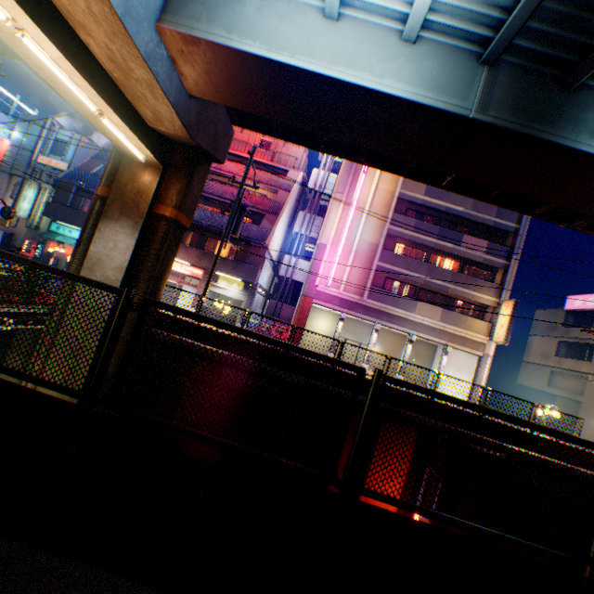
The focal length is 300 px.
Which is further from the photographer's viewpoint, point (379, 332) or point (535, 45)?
point (379, 332)

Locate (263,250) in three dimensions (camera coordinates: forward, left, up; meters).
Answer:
(23.44, 2.67, 3.70)

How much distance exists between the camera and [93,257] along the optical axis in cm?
1066

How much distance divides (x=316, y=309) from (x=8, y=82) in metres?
61.8

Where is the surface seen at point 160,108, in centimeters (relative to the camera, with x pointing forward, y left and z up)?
(823, 379, 523)

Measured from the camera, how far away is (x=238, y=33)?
21.5 ft

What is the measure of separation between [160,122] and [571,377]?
36.3 meters

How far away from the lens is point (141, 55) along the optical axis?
641 centimetres

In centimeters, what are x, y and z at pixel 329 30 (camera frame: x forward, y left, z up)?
(653, -72, 587)

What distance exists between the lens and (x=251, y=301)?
24.0 metres

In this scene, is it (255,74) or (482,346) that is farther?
(482,346)

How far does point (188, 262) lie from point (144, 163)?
12926 mm

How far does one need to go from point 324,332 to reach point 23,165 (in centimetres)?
3170

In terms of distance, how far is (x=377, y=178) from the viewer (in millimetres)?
24234

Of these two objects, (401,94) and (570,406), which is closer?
(401,94)

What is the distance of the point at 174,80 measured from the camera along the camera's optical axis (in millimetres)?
7684

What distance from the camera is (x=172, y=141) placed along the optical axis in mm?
10891

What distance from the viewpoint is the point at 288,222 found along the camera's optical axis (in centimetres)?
3059

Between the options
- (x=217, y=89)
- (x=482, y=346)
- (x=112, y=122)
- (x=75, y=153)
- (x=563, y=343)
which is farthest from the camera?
(x=563, y=343)

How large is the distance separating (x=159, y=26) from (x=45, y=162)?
28706 millimetres

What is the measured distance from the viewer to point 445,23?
611cm

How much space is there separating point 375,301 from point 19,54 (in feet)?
71.7

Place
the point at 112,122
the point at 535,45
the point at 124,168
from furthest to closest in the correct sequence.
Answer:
the point at 124,168 > the point at 112,122 > the point at 535,45
